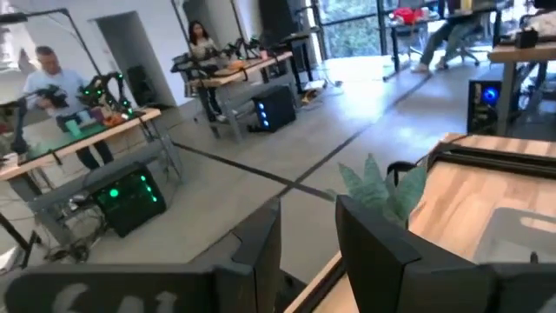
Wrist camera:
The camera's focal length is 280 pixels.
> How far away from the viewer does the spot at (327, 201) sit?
2.09m
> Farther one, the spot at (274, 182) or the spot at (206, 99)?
The spot at (206, 99)
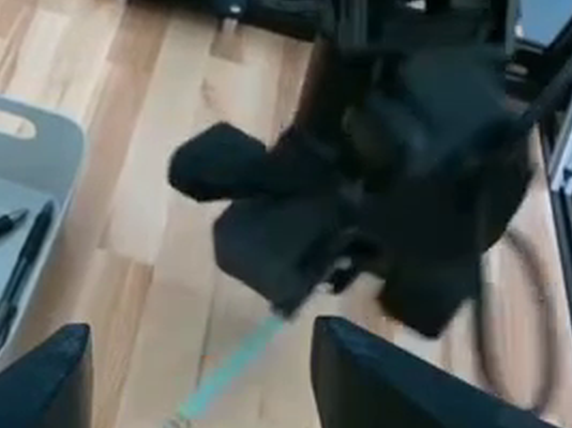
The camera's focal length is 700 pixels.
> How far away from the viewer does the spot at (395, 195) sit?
0.28m
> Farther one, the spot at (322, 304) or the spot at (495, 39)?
The spot at (322, 304)
